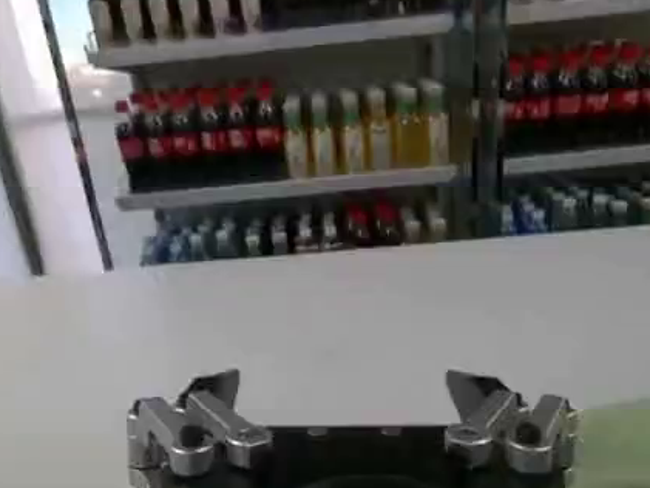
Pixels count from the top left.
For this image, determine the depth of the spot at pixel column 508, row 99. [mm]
It's roughly 1297 millimeters from the lens.
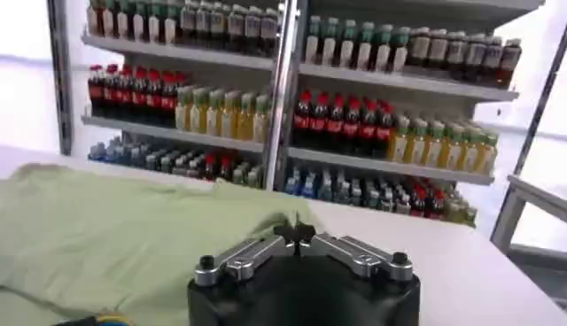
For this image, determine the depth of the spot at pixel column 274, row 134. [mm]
It's roughly 1201 millimeters from the lens.
